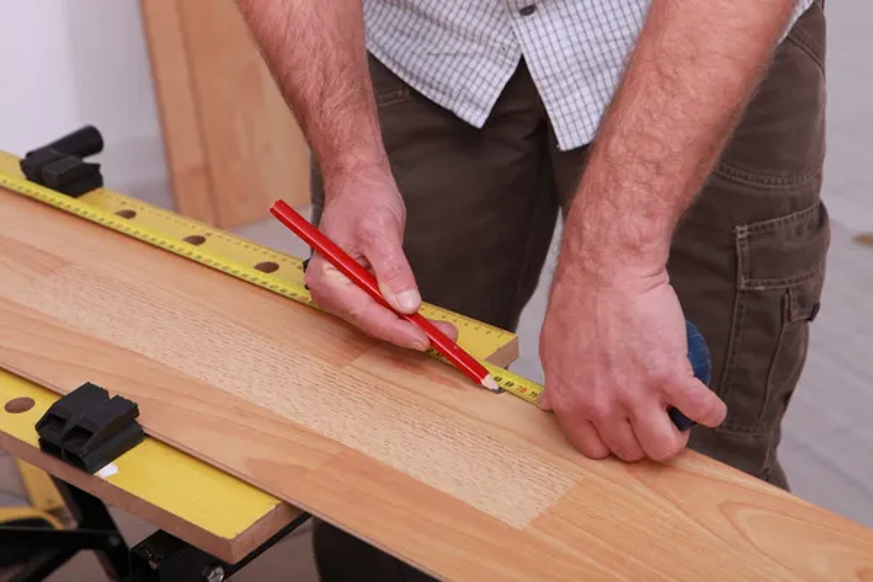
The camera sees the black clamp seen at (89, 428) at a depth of 1.00 m.
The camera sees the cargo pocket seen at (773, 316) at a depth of 1.28 m.
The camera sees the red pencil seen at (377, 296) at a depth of 1.11 m.
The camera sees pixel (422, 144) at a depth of 1.33 m.
